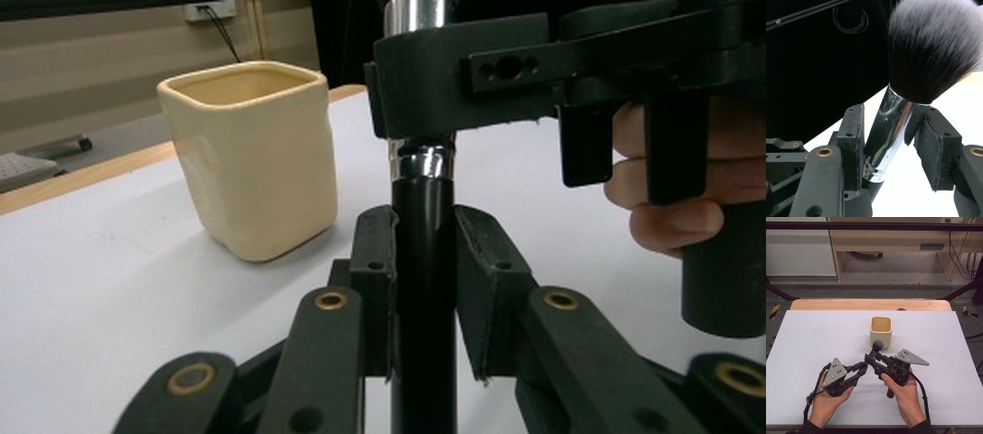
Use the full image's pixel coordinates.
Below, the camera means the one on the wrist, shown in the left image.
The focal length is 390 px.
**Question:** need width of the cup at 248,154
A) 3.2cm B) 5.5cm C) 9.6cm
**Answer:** C

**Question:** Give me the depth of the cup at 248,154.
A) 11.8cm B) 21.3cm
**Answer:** B

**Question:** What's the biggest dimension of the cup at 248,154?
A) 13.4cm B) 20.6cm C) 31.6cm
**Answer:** A

